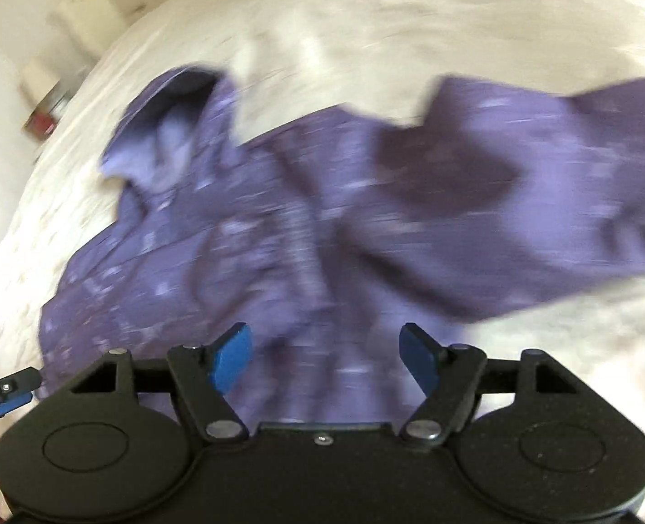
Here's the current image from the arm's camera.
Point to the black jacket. I'd need a view that shows the black jacket, and this one doesn't.
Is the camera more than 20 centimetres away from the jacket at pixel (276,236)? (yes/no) yes
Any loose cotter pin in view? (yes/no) no
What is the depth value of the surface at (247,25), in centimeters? roughly 52.6 centimetres
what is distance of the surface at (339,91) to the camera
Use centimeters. roughly 31.4 centimetres
